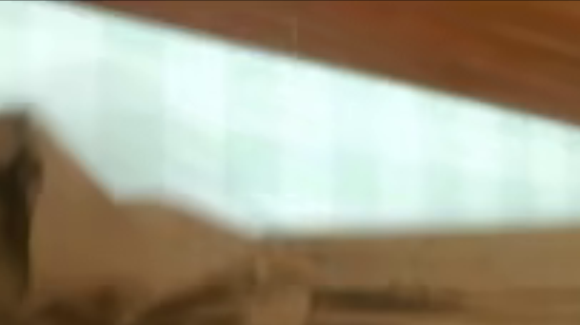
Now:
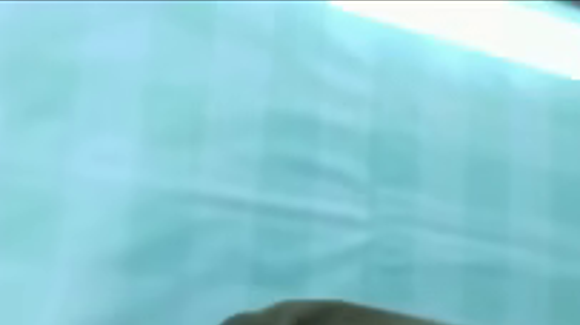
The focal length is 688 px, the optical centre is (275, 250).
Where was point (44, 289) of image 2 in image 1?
out of view
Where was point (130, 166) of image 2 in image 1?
out of view
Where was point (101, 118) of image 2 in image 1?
out of view
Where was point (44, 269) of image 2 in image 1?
out of view
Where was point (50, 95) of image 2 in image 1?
out of view
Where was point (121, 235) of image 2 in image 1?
out of view
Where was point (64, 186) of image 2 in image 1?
out of view
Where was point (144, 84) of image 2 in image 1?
out of view
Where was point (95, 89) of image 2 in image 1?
out of view
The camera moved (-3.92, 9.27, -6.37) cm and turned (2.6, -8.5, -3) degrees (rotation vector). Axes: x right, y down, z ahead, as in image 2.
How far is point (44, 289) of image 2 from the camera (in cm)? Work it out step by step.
Same point in image 1: out of view, so can't triangulate
Depth by eye: about 37.3 cm
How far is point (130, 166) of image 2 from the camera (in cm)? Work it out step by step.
Same point in image 1: out of view, so can't triangulate
Depth by eye: about 39.7 cm
